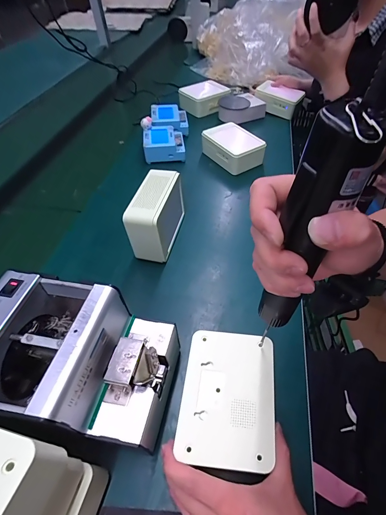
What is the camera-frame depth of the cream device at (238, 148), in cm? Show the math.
Opposite edges: (203, 130), (260, 165)
Physical size parallel to the image plane ~ 17.0 cm
Size in the image = sqrt((260 - 203)**2 + (165 - 130)**2) = 67 px
Focal length ~ 280 px
Distance = focal length * physical size / size in the image = 280 * 17.0 / 67 = 71.0 cm
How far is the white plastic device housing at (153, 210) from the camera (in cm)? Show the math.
Opposite edges: (173, 170), (139, 259)
Physical size parallel to the image plane ~ 17.1 cm
Size in the image = sqrt((173 - 139)**2 + (259 - 170)**2) = 95 px
Distance = focal length * physical size / size in the image = 280 * 17.1 / 95 = 50.4 cm
